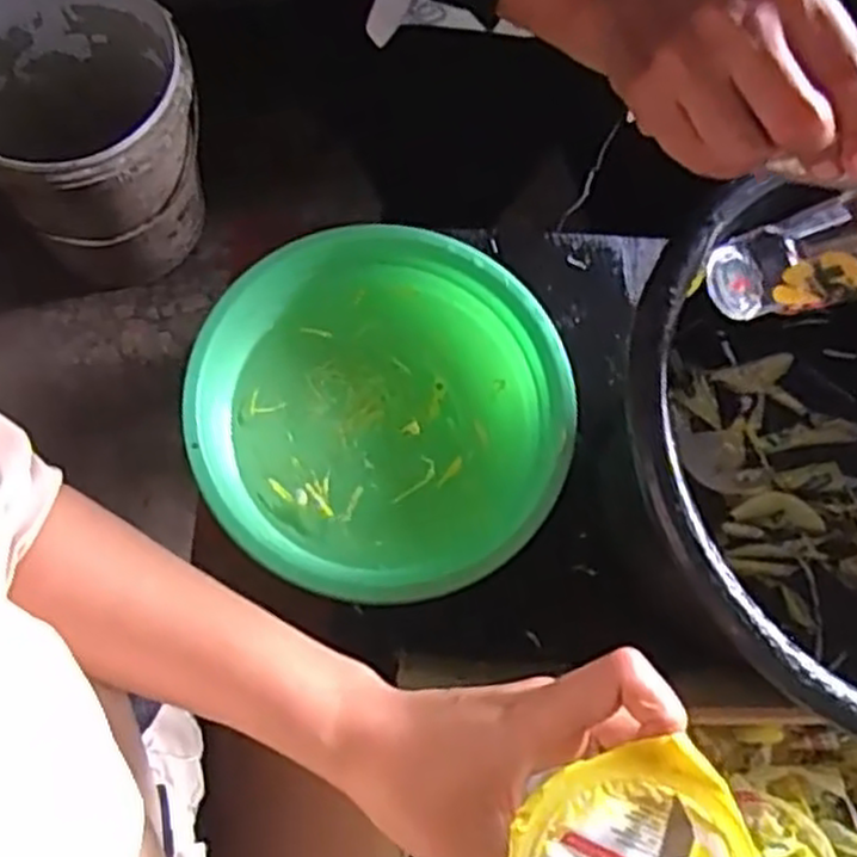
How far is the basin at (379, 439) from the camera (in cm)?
57.2
